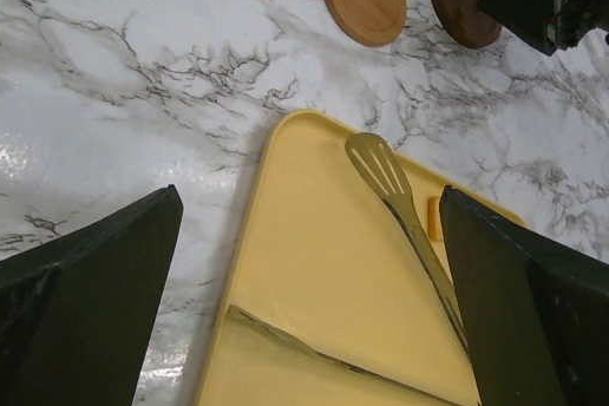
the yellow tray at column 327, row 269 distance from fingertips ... 18.3 centimeters.
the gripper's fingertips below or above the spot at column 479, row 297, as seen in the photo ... Above.
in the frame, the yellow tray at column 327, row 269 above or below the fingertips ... Below.
